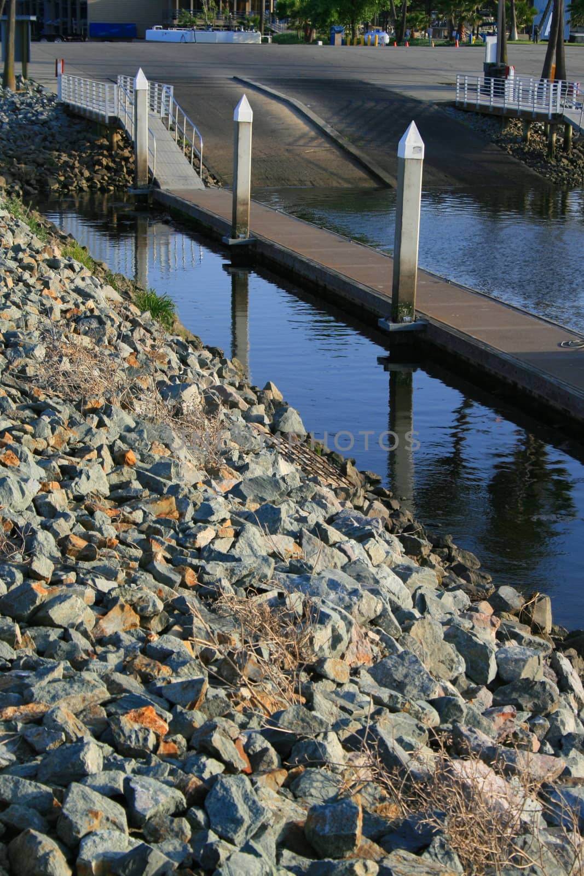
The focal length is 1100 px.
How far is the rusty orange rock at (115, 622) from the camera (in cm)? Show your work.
Endpoints: (95, 639), (132, 607)
Real span ≈ 19.9 cm
Span in the image = sqrt((132 - 95)^2 + (639 - 607)^2) = 49 px
Depth = focal length * real span / span in the image = 1100 * 19.9 / 49 = 446.7 cm
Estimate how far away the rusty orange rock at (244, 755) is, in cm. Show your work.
Endpoints: (237, 737), (248, 774)
Real span ≈ 13.1 cm
Span in the image = sqrt((248 - 237)^2 + (774 - 737)^2) = 39 px
Depth = focal length * real span / span in the image = 1100 * 13.1 / 39 = 369.5 cm
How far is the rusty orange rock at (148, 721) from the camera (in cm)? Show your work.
Endpoints: (129, 710), (168, 731)
Real span ≈ 15.3 cm
Span in the image = sqrt((168 - 129)^2 + (731 - 710)^2) = 44 px
Depth = focal length * real span / span in the image = 1100 * 15.3 / 44 = 382.5 cm
